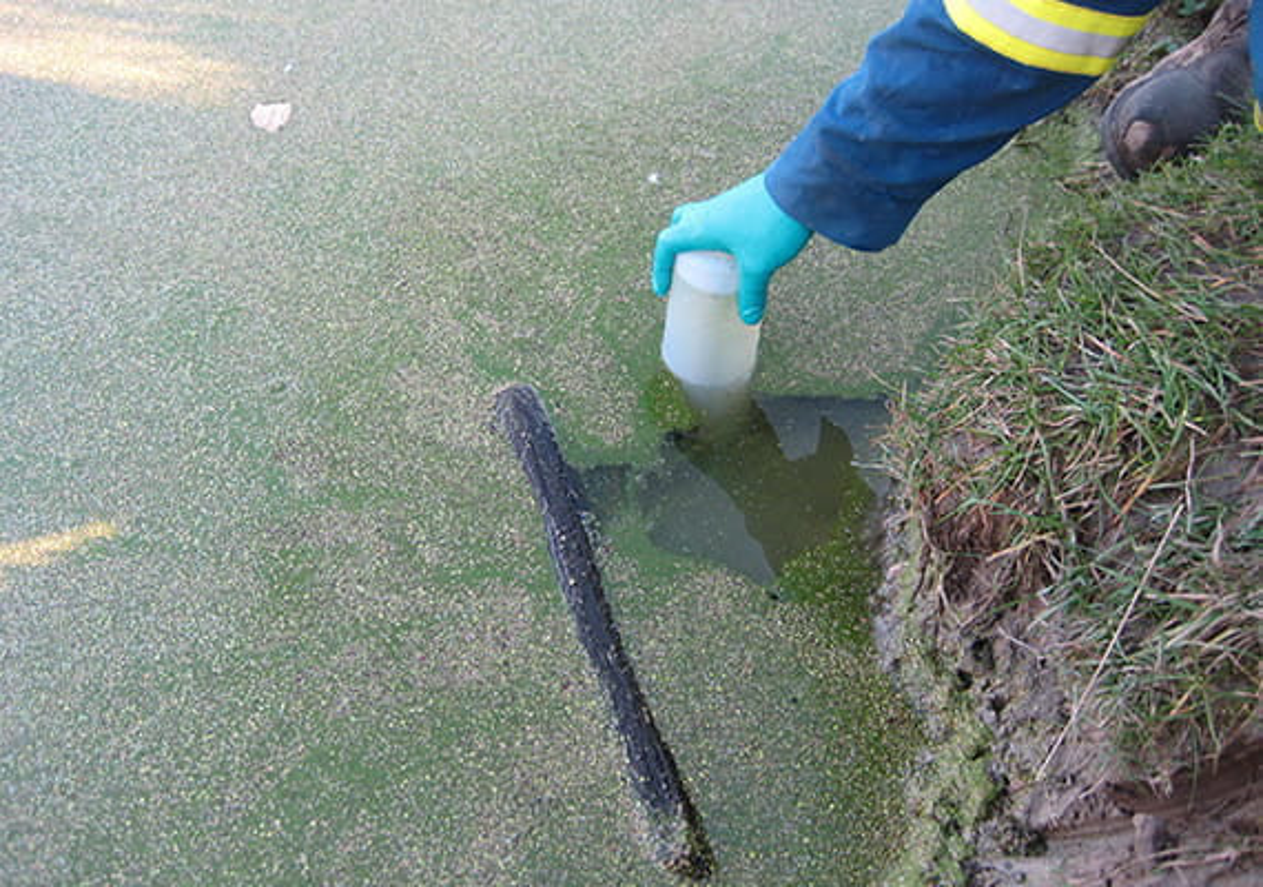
**how wide is the teal rubber glove, more than 0.057 m? Yes or no?**
Yes

**What depth does the camera see the white plastic jar at in metres?**
Roughly 1.33 m.

**Looking at the picture, what's the actual width of the white plastic jar in metres?**
Close to 0.09 m.

**What's the camera depth reading for the teal rubber glove in metres?**
I'd estimate 1.25 m.

